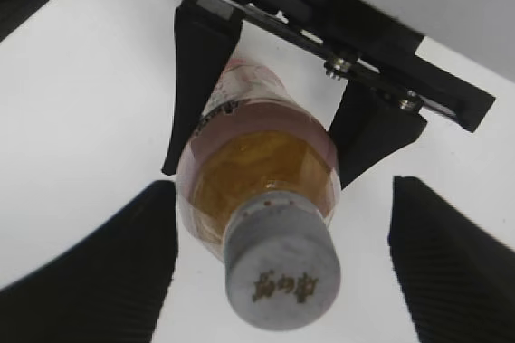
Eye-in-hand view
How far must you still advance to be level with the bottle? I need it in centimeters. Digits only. 0.9
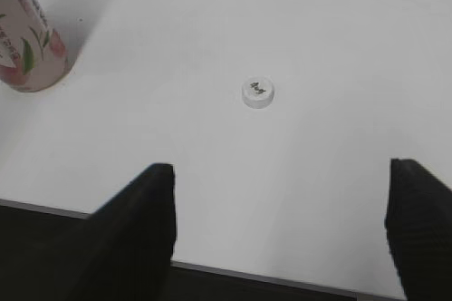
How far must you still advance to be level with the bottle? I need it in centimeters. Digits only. 27.1
